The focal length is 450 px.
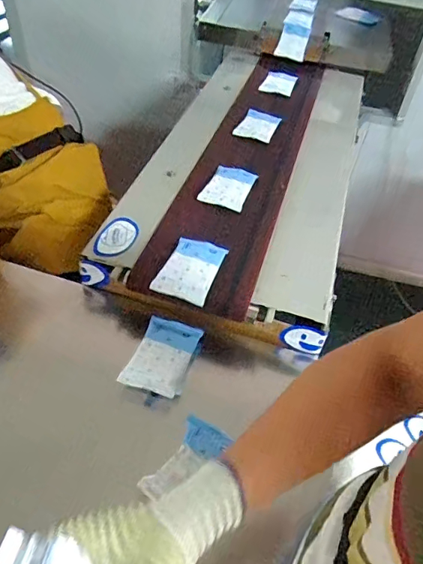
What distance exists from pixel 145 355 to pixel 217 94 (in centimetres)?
110.7

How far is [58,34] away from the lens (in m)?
1.64

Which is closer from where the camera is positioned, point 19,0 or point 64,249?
point 64,249

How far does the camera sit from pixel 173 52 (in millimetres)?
1486

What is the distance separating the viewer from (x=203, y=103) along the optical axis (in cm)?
161.8

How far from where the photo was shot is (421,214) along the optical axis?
1.74m

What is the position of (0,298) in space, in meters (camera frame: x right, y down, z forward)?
(-0.413, 0.032, 0.897)

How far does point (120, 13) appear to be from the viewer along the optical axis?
1.45 m

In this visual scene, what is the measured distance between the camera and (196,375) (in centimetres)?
81.8

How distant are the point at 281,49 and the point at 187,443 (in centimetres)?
118.5

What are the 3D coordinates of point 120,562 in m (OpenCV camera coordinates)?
(-0.055, 0.169, 0.284)

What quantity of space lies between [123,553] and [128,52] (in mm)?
1681

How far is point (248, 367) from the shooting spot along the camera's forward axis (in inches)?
32.43

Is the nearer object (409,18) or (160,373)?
(160,373)

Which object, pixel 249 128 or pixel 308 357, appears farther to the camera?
pixel 249 128

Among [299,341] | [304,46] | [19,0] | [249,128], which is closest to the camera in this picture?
[299,341]

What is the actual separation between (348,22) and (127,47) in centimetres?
79.2

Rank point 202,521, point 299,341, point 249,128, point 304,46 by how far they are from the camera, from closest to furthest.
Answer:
point 202,521, point 299,341, point 249,128, point 304,46

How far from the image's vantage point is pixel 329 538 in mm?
410

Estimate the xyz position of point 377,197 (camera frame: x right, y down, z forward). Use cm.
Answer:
(64.0, -32.5, 171.8)

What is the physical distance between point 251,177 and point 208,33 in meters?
0.71

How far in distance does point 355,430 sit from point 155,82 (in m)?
1.62

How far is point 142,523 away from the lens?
1.001 ft
